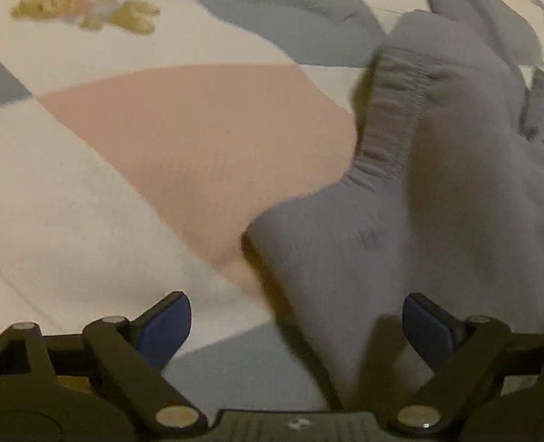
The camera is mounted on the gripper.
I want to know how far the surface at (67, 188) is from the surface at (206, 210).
About 5.4 cm.
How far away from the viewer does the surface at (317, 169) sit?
19.1 cm, roughly.
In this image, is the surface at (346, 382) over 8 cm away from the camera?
Yes
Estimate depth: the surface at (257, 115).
I'd say 18.7 cm.
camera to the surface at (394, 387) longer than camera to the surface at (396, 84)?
No
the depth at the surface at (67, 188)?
13.8 cm from the camera.
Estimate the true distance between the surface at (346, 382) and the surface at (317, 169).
About 9.6 cm.
